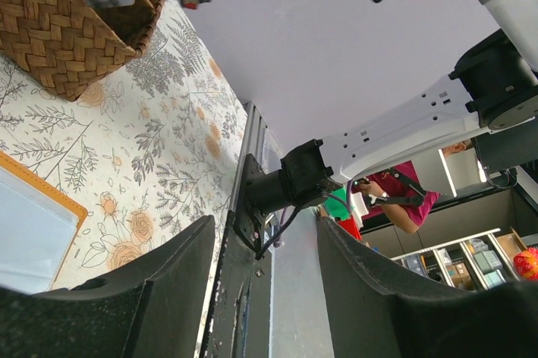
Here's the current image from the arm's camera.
1. Is the basket @ (69,41) left or right of the robot hand?
left
2. How far does the arm still need to advance before the fingertips are even with the basket @ (69,41), in m?
0.142
